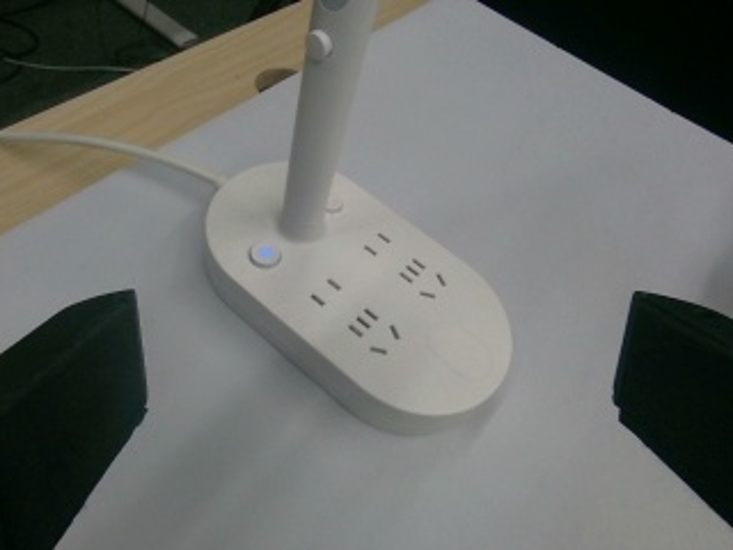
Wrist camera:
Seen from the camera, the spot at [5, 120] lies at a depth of 116.9 cm.
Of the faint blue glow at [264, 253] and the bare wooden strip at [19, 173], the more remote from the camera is the bare wooden strip.
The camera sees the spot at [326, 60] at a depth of 17.6 cm.
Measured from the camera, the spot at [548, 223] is 35.9 cm away.
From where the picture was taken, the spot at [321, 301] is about 24.4 cm away.
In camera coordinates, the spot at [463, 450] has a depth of 25.1 cm.
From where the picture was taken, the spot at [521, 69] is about 46.8 cm away.
